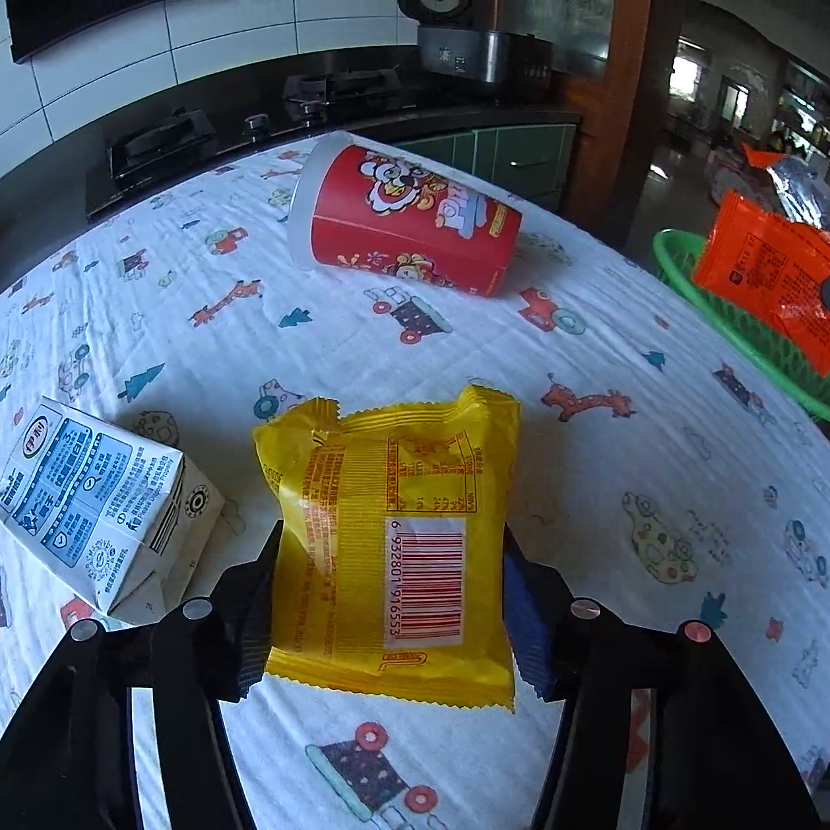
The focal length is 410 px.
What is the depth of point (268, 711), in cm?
11.4
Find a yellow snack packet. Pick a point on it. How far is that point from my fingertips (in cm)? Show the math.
Where the fingertips would meet: at (391, 532), depth ~ 13.1 cm
Yellow snack packet: at (390, 529), depth ~ 10.1 cm
Forward = object depth - fingertip depth = 10.1 - 13.1 = -3.0 cm
Right of the fingertips ~ 0.0 cm
Down from the fingertips ~ -0.9 cm
Distance = sqrt(forward**2 + right**2 + down**2) = sqrt((-3.0)**2 + 0.0**2 + (-0.9)**2) = 3.1 cm
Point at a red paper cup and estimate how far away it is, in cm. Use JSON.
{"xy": [409, 219], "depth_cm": 18.8}
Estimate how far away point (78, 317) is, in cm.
24.5
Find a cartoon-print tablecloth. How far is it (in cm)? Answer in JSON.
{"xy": [652, 462], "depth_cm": 16.8}
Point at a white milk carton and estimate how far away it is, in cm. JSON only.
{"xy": [91, 501], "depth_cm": 11.9}
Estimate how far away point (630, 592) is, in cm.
13.5
